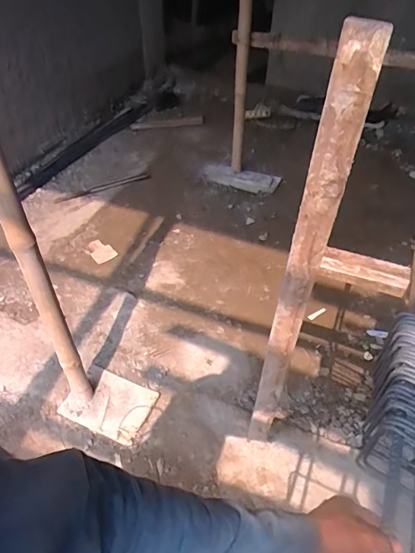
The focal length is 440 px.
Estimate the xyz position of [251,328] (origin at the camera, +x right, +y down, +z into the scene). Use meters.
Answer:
(0.190, 0.226, 1.894)

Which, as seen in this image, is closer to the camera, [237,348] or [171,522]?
[171,522]

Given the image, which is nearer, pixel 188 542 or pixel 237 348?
pixel 188 542

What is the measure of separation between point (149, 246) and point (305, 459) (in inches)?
49.34

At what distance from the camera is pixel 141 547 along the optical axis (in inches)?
14.41

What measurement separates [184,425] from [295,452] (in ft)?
1.255

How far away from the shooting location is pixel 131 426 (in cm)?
147.4

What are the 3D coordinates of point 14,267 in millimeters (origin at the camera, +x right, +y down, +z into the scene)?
(-891, -44, 2017)

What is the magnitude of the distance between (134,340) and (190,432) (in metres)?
0.458

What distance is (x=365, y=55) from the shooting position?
0.545 meters

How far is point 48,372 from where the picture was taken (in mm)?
1598

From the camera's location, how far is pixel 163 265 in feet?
6.819

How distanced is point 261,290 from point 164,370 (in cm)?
62.6

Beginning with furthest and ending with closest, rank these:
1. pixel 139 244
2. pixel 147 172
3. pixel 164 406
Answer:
1. pixel 147 172
2. pixel 139 244
3. pixel 164 406

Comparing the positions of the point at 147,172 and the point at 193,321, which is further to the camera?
the point at 147,172

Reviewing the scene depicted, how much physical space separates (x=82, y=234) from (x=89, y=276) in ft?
0.918

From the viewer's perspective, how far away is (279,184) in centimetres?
252.7

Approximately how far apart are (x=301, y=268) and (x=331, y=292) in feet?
4.238

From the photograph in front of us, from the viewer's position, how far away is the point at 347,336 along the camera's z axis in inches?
74.44

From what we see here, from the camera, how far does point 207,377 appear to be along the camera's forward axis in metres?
1.653

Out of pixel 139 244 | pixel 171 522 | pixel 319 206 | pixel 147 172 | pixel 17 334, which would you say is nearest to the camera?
pixel 171 522

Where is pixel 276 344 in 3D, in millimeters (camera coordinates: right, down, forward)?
(160, 158, 1013)

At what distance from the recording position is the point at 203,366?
1.695 meters
